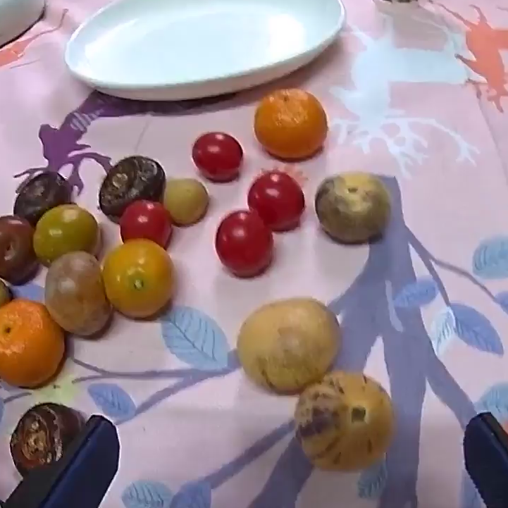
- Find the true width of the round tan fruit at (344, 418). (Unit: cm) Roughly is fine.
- 4 centimetres
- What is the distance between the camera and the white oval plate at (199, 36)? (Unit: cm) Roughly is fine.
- 35 centimetres
